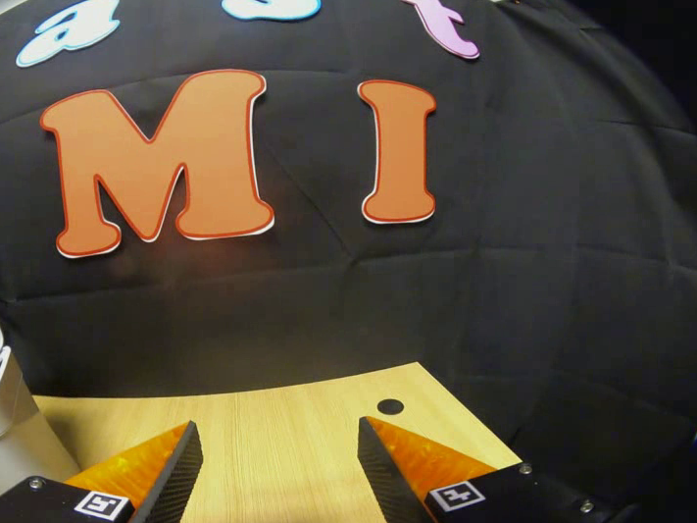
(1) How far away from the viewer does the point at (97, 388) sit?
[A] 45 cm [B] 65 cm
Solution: [A]
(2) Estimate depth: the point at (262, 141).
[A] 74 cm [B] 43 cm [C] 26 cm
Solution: [B]
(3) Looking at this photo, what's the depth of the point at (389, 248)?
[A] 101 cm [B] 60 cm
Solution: [B]
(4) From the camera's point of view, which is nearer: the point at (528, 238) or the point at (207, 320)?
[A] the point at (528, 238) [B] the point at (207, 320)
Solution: [B]
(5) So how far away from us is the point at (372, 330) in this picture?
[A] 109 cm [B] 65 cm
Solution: [B]
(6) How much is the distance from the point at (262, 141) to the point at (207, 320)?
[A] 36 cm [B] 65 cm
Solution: [A]
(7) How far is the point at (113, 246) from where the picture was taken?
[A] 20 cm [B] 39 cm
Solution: [B]
